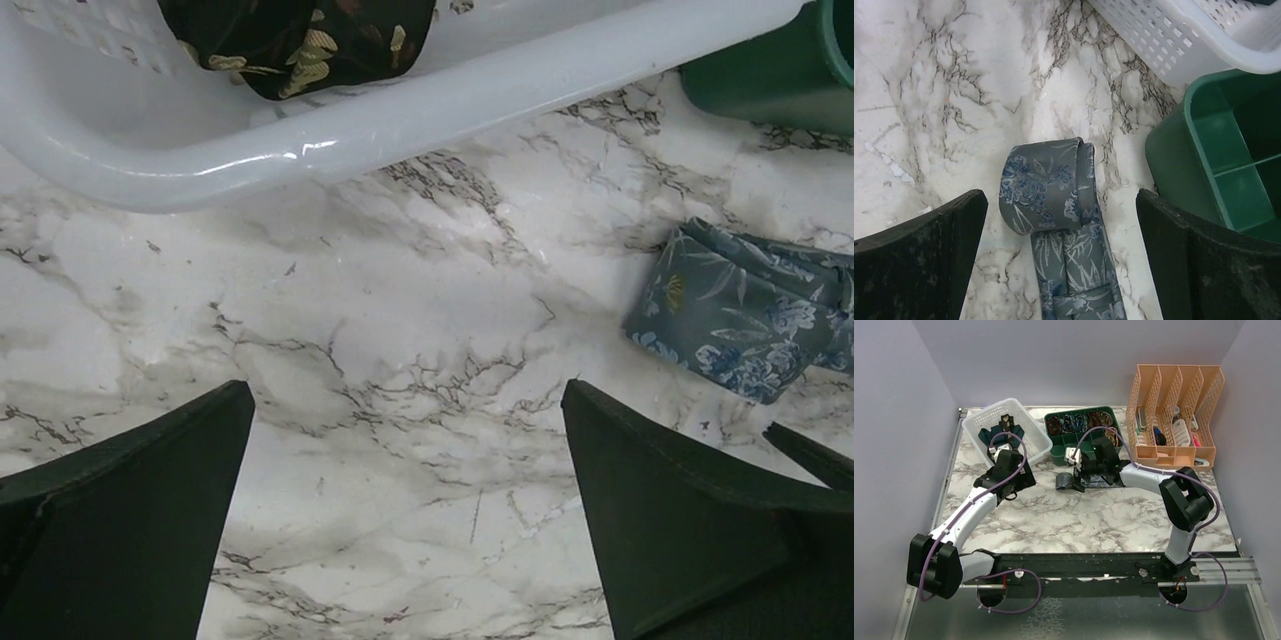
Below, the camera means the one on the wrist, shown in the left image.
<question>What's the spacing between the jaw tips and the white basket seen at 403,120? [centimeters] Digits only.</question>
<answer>7.2</answer>
